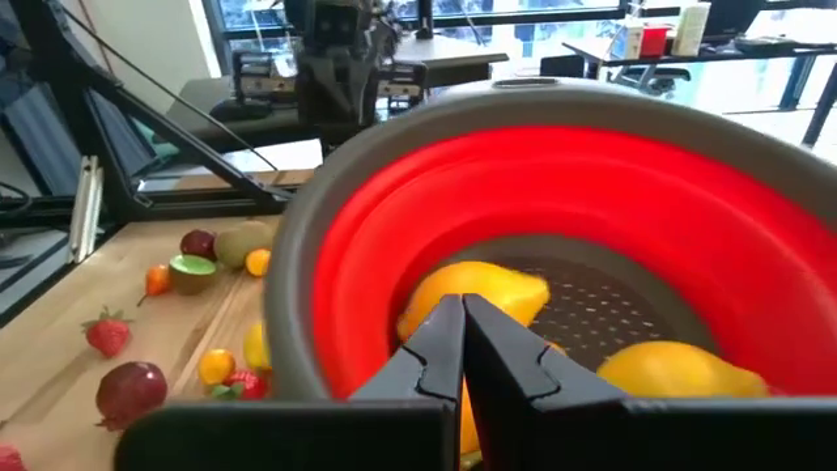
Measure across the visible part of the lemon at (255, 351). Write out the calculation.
Real size ≈ 4.0 cm
Edge pixels: (251, 326), (259, 371)
Size in pixels = √((259 - 251)² + (371 - 326)²) = 46 px
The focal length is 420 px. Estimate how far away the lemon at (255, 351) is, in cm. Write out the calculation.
Distance = focal length × real size / size in pixels = 420 × 4.0 / 46 = 36.5 cm
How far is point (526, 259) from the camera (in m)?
0.197
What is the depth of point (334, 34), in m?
0.396
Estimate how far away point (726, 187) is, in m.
0.162
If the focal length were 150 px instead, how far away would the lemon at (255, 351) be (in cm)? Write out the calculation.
Distance = focal length × real size / size in pixels = 150 × 4.0 / 46 = 13.0 cm
